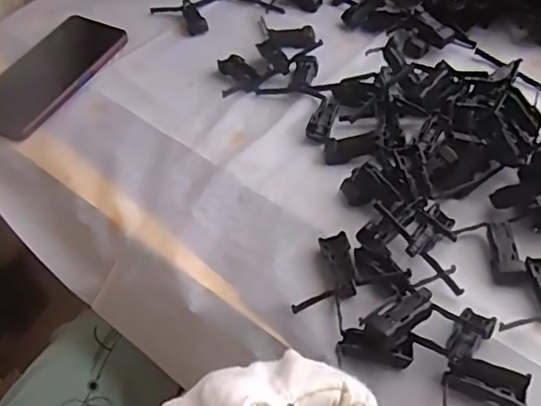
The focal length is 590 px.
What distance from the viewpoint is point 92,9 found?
63.7 centimetres

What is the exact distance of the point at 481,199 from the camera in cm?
46.3

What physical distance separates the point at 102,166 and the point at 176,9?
0.752 ft

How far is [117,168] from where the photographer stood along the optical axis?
19.65 inches

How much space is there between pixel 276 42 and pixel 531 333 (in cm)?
35.0

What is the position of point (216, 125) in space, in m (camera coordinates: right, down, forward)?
(-0.048, -0.070, 0.531)

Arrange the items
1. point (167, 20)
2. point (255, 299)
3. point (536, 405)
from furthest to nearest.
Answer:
1. point (167, 20)
2. point (255, 299)
3. point (536, 405)

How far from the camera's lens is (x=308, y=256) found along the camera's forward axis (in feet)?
1.432

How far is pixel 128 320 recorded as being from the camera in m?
0.445

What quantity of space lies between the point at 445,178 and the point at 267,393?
10.57 inches

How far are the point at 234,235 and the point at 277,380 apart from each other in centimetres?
20.2

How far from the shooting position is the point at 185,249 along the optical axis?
44.4 centimetres

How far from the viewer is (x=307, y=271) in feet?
1.407

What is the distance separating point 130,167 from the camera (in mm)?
501

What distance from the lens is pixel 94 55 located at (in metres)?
0.588

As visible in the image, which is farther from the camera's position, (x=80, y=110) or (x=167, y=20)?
(x=167, y=20)

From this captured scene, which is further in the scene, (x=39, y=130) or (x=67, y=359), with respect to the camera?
(x=39, y=130)

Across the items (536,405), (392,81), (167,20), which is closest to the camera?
(536,405)

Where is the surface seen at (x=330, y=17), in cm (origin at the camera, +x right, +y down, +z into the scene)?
(6.3, -19.7, 62.2)

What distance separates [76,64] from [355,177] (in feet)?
1.006

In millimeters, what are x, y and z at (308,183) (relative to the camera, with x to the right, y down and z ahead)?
(31, -16, 485)

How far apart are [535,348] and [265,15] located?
0.417 meters

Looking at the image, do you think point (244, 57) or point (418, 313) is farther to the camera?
point (244, 57)
